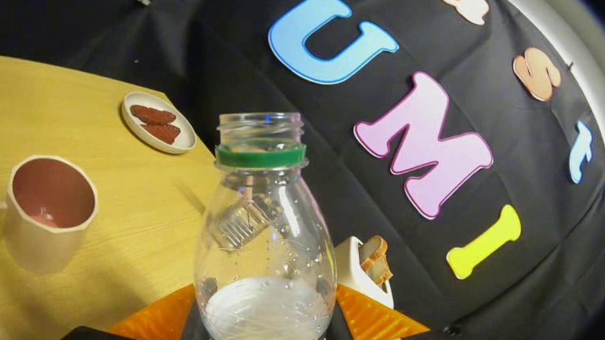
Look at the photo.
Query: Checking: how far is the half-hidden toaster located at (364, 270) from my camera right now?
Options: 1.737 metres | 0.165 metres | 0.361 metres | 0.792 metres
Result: 0.361 metres
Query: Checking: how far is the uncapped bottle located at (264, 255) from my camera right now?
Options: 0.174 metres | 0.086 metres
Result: 0.086 metres
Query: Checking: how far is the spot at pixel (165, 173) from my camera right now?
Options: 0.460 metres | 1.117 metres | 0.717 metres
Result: 0.460 metres
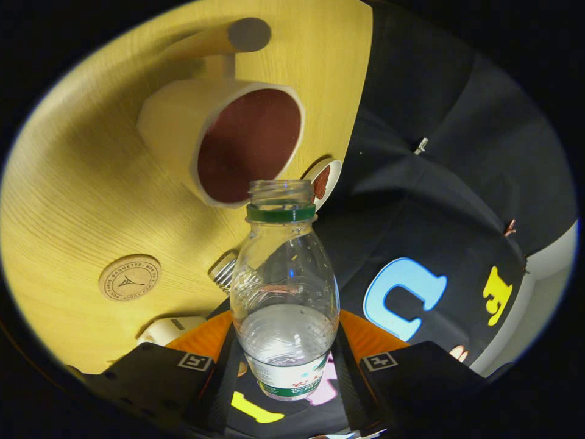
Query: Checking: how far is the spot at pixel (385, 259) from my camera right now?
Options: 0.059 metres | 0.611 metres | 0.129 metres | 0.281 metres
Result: 0.611 metres
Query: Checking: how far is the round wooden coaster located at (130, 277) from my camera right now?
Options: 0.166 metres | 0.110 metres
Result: 0.166 metres
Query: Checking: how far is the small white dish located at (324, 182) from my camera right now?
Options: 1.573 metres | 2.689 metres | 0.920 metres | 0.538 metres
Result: 0.538 metres
